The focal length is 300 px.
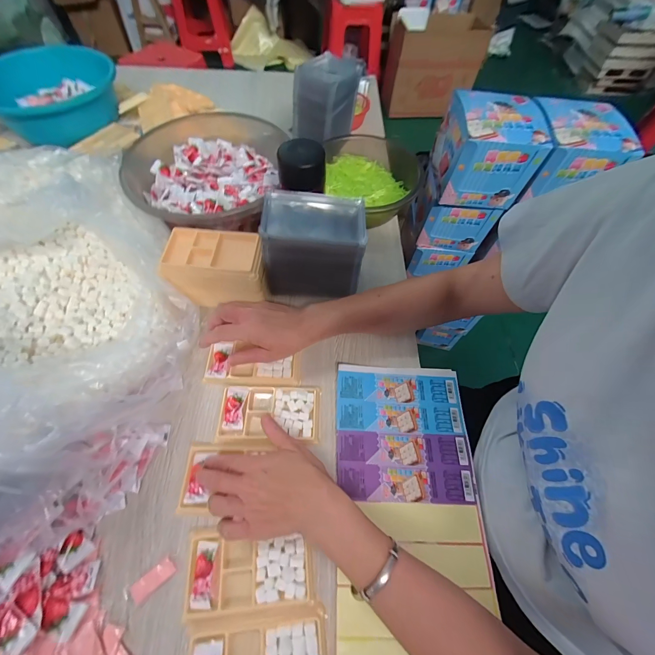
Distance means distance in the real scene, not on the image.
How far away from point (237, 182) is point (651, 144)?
2.266 meters

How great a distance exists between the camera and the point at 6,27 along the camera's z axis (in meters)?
1.057

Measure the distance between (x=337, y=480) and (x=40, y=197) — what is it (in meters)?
0.530

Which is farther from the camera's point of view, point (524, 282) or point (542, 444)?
point (524, 282)

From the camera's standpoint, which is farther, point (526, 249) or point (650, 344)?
point (526, 249)

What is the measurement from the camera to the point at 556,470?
24.9 cm

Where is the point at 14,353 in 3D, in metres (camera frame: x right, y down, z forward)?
(-0.416, 0.034, 0.400)

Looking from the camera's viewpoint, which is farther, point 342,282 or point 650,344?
point 342,282

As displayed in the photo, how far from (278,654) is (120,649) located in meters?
0.156

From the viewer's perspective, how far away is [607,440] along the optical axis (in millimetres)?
215

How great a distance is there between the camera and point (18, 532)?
29.9 cm

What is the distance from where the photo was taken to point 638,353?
196mm

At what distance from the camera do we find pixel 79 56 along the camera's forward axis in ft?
2.402

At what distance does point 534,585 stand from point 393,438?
19.5 cm

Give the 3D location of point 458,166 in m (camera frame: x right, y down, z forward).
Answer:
(0.241, -0.295, 0.552)

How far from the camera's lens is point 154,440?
385 millimetres

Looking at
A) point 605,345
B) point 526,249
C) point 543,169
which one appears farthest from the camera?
point 543,169

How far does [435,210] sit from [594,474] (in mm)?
553

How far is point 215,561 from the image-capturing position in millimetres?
324

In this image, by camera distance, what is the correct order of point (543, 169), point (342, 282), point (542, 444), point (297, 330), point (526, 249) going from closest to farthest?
point (542, 444) → point (526, 249) → point (297, 330) → point (342, 282) → point (543, 169)

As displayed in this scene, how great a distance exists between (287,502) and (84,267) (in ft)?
1.590

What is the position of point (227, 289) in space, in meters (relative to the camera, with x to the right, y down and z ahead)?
(-0.149, -0.056, 0.450)

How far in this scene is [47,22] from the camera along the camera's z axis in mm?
1135
